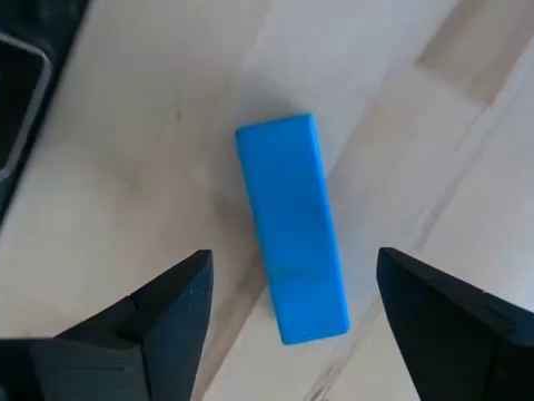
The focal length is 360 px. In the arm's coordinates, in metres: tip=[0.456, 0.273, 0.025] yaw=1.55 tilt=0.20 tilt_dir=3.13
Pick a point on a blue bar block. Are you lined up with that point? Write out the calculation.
Blue bar block: pixel (278, 150)
Where the gripper would land: (297, 253)
Error right in the image: about -0.007 m
Error up in the image: about 0.034 m
Image right, in the arm's axes = (cos(yaw), sin(yaw)) = (cos(1.55), sin(1.55)) = (0.021, 1.000)
Image up, in the arm's axes = (-sin(yaw), cos(yaw)) = (-1.000, 0.021)
Move = error right * image right + error up * image up = -0.007 * (0.021, 1.000) + 0.034 * (-1.000, 0.021) = (-0.034, -0.006) m
Goal = tip + move = (0.456, 0.273) + (-0.034, -0.006) = (0.422, 0.267) m
Distance to move = sqrt((-0.034)^2 + (-0.006)^2) = 0.035 m
Lined up (within 0.02 m)? 0.035 >= 0.02, so no
